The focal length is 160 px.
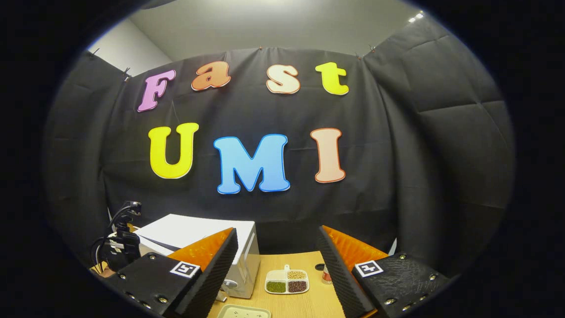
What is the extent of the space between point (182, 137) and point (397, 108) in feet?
3.484

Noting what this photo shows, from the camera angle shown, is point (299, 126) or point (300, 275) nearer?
point (300, 275)

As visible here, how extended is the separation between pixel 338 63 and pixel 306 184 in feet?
2.732

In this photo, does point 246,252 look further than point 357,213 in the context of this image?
No

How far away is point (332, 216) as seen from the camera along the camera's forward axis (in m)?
0.685

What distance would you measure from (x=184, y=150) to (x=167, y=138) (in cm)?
14.2

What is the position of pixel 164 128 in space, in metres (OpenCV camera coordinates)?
(-0.609, -0.188, 0.641)

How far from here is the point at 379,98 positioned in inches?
27.43

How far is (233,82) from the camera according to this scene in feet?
2.298

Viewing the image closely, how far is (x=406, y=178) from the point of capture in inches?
21.30

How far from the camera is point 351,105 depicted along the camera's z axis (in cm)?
72.8

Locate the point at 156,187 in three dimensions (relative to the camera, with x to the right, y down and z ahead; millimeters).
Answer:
(-647, 163, 617)

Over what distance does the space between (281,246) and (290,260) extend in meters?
0.125

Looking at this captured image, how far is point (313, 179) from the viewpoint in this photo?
2.287ft

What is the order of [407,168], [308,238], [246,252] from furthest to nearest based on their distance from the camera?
[308,238]
[407,168]
[246,252]

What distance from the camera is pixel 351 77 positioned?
75.2cm

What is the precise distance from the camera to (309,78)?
0.739 m

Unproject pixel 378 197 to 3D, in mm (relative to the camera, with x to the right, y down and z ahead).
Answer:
(480, 210, 663)

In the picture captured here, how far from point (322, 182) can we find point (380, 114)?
51.2cm

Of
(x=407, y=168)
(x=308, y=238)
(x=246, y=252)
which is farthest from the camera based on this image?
(x=308, y=238)

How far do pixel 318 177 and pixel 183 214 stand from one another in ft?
2.259

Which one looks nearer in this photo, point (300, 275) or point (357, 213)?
point (300, 275)

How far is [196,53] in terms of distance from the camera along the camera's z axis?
0.712m
